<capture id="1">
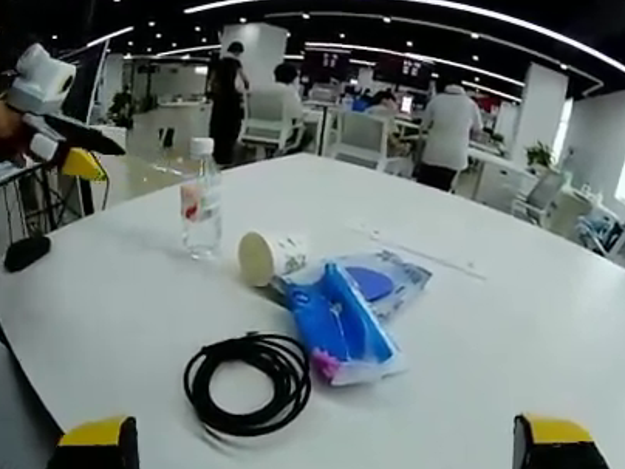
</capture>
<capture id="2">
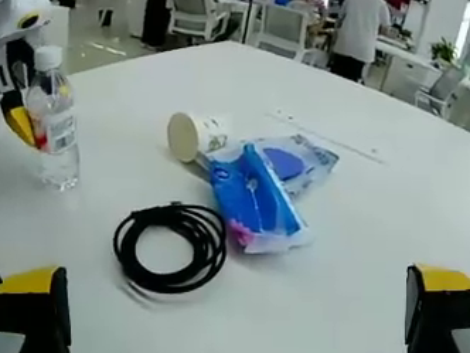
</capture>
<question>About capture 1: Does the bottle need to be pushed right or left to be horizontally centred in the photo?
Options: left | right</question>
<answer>right</answer>
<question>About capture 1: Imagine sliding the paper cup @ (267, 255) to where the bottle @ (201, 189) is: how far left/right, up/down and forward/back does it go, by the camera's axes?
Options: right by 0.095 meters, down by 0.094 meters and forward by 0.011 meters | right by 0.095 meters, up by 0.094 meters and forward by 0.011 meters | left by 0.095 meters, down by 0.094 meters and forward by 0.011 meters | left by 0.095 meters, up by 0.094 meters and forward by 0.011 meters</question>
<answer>left by 0.095 meters, up by 0.094 meters and forward by 0.011 meters</answer>
